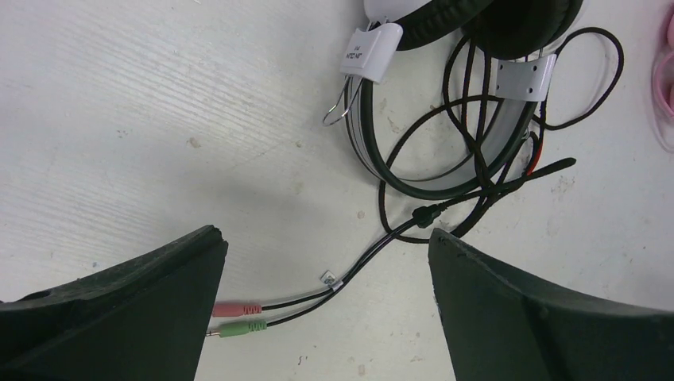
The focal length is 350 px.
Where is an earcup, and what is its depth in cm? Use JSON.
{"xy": [518, 25], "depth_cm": 23.2}
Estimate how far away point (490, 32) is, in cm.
25.1
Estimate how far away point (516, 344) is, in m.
0.073
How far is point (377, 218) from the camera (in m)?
0.290
